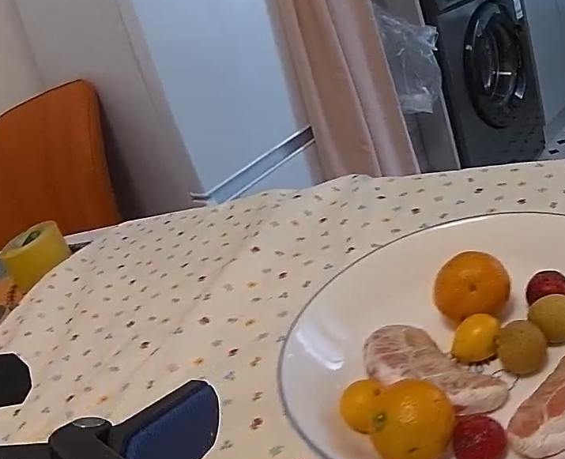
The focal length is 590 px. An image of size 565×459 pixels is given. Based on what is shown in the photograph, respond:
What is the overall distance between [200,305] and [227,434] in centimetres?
13.5

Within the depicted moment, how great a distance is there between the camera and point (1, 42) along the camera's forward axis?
1311 mm

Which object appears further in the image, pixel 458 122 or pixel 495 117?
pixel 495 117

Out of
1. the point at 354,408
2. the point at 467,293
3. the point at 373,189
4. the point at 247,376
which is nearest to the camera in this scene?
the point at 354,408

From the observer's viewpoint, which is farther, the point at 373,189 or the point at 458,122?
the point at 458,122

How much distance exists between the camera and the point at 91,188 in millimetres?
1147

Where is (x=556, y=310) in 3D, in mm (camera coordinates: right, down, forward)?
(137, 41, 272)

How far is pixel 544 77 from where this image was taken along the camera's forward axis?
2.06 metres

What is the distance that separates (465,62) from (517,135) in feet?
1.39

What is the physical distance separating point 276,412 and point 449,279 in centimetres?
12.2

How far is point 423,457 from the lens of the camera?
0.23 m

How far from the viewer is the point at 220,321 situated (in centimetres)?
42.6

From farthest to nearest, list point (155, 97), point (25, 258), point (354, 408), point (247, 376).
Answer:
point (155, 97)
point (25, 258)
point (247, 376)
point (354, 408)

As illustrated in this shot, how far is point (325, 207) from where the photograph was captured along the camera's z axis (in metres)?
0.54

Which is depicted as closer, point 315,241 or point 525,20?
point 315,241

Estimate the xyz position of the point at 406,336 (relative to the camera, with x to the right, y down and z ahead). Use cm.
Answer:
(6.6, 5.8, 31.1)

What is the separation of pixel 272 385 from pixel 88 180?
913mm

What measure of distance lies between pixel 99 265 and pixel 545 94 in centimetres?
198.5

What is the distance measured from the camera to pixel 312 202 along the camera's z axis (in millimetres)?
545

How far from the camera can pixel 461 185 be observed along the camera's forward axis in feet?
1.60

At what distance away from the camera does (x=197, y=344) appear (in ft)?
1.33

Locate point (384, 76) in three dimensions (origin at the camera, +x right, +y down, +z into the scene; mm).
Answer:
(231, -361, 1338)

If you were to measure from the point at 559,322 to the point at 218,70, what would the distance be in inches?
38.40
